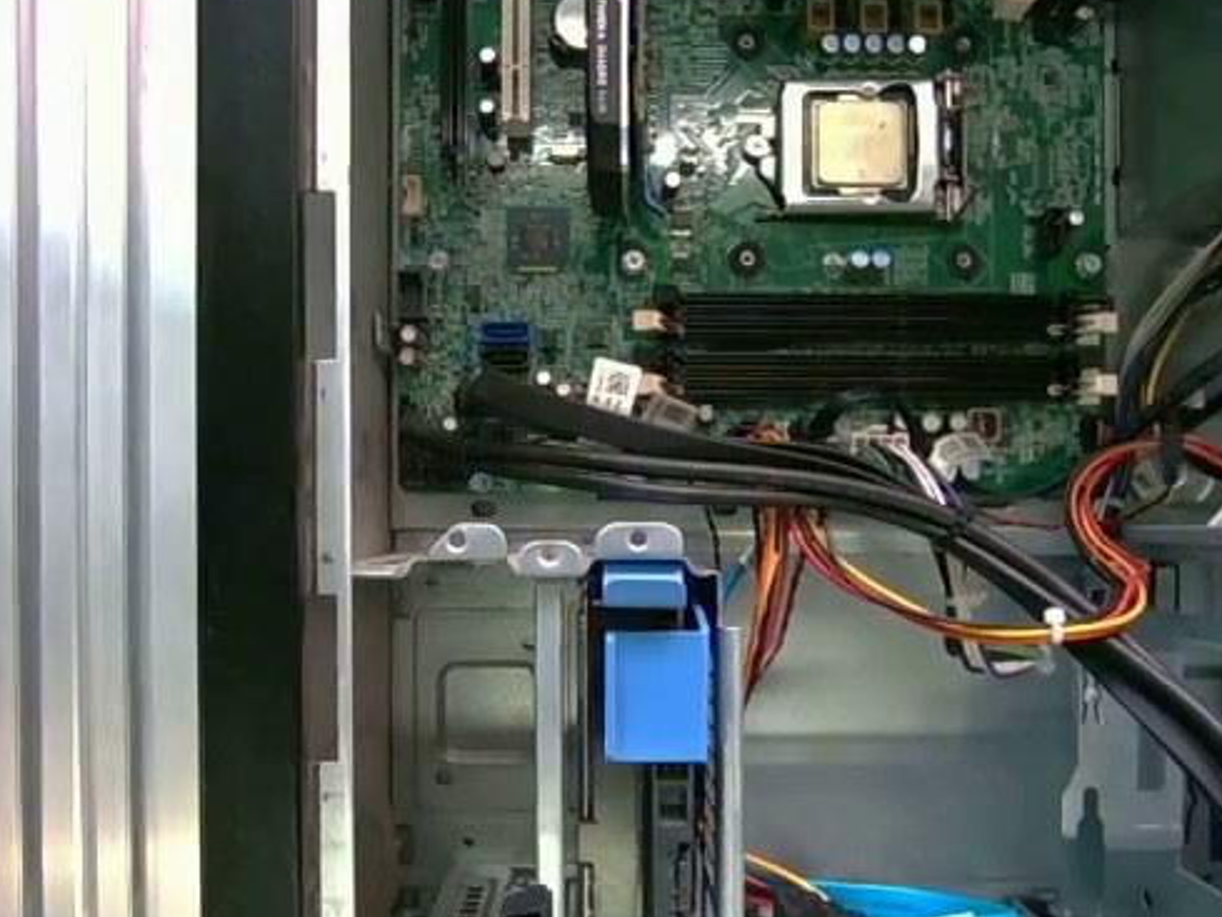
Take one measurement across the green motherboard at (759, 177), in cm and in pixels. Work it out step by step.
True span ≈ 24.4 cm
Edge pixels: (398, 177), (1108, 177)
Apparent span = 1108 − 398 = 710 px
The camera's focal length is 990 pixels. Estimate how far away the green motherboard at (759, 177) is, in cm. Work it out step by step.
Depth = focal length × true span ÷ apparent span = 990 × 24.4 ÷ 710 = 34.0 cm
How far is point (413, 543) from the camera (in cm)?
34.1
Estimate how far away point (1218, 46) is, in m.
0.291
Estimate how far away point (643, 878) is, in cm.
20.5
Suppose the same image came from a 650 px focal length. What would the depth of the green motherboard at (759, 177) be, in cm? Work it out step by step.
Depth = focal length × true span ÷ apparent span = 650 × 24.4 ÷ 710 = 22.3 cm
